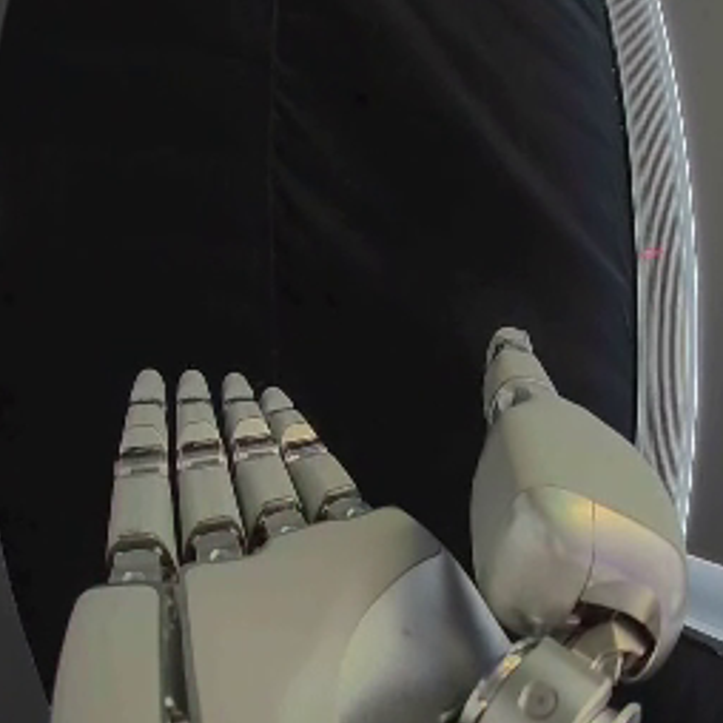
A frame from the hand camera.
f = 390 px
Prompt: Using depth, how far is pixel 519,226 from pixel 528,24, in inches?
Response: 19.5 inches

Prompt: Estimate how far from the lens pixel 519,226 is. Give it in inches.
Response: 32.4 inches

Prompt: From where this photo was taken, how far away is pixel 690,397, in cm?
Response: 113.5 centimeters

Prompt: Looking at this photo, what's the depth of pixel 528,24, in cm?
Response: 82.2 centimeters

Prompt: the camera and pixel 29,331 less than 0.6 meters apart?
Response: Yes

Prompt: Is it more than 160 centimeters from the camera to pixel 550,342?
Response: No

